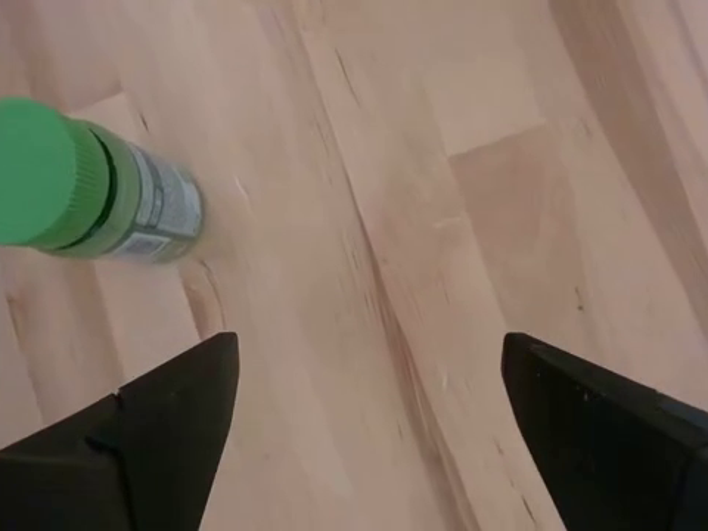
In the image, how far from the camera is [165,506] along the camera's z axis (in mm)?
69

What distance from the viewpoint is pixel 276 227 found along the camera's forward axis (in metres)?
0.223

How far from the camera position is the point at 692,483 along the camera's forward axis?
6.0 centimetres

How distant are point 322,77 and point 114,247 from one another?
0.403 feet

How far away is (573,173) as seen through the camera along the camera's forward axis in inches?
8.57

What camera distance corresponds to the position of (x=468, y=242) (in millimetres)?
219

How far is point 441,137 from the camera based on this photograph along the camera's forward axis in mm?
221

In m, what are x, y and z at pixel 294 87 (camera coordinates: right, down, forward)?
(-0.028, -0.084, 0.225)

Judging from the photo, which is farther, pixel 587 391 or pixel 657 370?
pixel 657 370

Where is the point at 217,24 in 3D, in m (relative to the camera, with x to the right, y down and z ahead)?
(-0.066, -0.117, 0.228)

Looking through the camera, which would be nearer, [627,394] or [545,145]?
[627,394]

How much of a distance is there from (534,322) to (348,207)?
0.322 ft

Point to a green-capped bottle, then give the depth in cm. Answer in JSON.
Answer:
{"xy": [30, 171], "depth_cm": 12.9}

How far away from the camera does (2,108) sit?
0.132 meters

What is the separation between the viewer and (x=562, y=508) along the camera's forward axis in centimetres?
8.7

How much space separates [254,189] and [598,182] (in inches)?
6.12

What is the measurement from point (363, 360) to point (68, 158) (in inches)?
5.62
